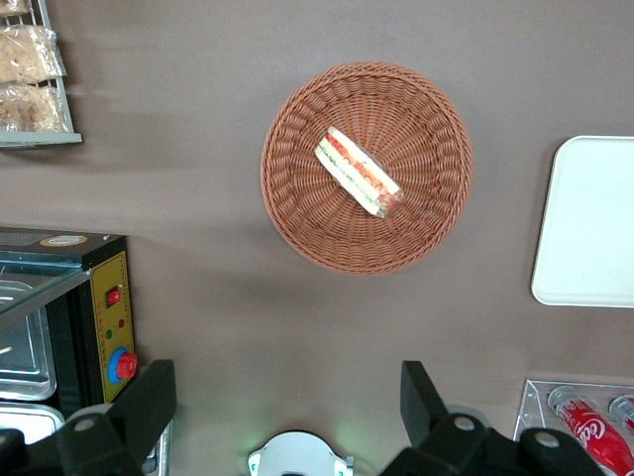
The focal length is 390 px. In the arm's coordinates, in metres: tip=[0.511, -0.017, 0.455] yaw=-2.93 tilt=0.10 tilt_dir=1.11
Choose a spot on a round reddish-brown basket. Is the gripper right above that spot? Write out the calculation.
Round reddish-brown basket: pixel (298, 198)
Where the gripper would land: (327, 207)
Offset right in the picture: about -0.044 m
Offset up in the picture: about 0.015 m
Picture right, in the arm's axes = (cos(yaw), sin(yaw)) = (cos(-2.93), sin(-2.93)) = (-0.978, -0.210)
Picture up, in the arm's axes = (-sin(yaw), cos(yaw)) = (0.210, -0.978)
Move = offset right * picture right + offset up * picture up = -0.044 * (-0.978, -0.210) + 0.015 * (0.210, -0.978) = (0.046, -0.005) m
New position = tip + move = (0.511, -0.017) + (0.046, -0.005) = (0.557, -0.022) m
Distance to move = sqrt(0.046^2 + (-0.005)^2) = 0.046 m
Lined up (within 0.02 m)? 0.046 >= 0.02, so no
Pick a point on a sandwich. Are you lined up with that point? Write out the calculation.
Sandwich: pixel (359, 172)
Where the gripper would land: (327, 207)
Offset right in the picture: about 0.045 m
Offset up in the picture: about 0.060 m
Picture right, in the arm's axes = (cos(yaw), sin(yaw)) = (cos(-2.93), sin(-2.93)) = (-0.978, -0.210)
Picture up, in the arm's axes = (-sin(yaw), cos(yaw)) = (0.210, -0.978)
Move = offset right * picture right + offset up * picture up = 0.045 * (-0.978, -0.210) + 0.060 * (0.210, -0.978) = (-0.031, -0.068) m
New position = tip + move = (0.511, -0.017) + (-0.031, -0.068) = (0.480, -0.085) m
Distance to move = sqrt((-0.031)^2 + (-0.068)^2) = 0.075 m
Lined up (within 0.02 m)? 0.075 >= 0.02, so no
